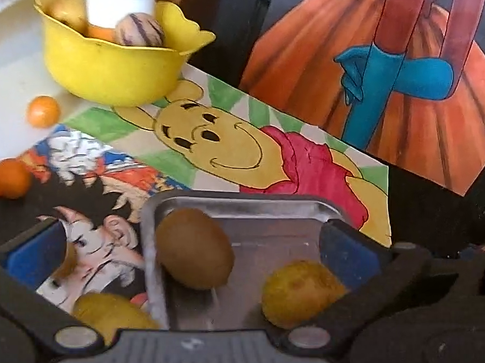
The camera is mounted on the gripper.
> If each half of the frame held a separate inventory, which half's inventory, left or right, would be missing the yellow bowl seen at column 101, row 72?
Right.
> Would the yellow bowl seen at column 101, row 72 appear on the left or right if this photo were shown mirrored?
Right.
